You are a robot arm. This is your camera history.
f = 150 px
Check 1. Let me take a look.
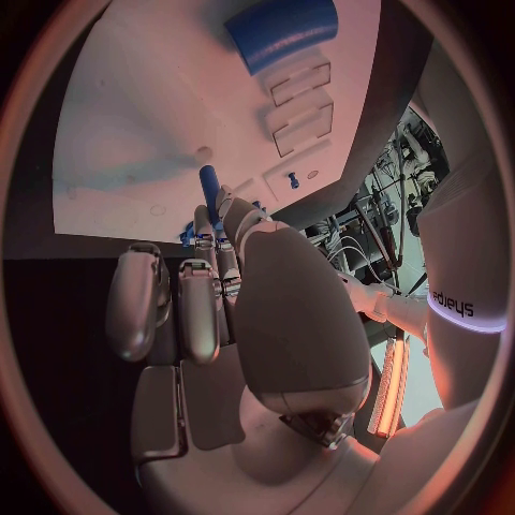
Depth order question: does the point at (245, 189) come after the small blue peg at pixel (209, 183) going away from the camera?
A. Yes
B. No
A

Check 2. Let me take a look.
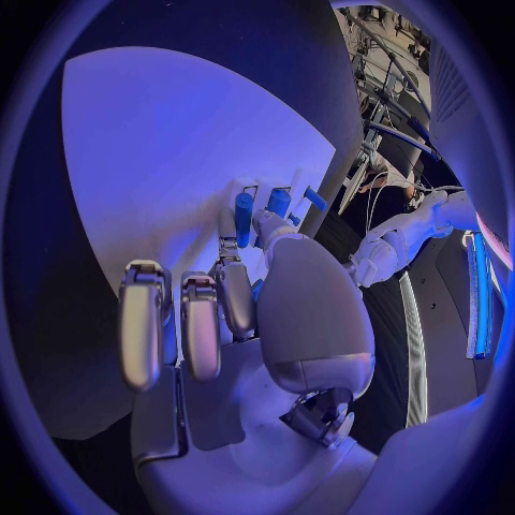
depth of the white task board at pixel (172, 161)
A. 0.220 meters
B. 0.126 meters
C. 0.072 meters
C

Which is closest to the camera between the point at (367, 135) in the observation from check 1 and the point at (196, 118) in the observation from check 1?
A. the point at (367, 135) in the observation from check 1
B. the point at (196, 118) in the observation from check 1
B

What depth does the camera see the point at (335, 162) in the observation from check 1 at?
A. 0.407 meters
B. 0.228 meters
B

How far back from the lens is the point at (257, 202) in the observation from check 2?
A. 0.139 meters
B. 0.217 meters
A

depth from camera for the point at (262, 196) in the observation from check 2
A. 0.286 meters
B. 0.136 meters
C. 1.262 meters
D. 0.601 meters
B

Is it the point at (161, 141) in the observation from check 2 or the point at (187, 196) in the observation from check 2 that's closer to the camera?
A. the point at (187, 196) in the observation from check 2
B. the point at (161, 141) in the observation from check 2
B

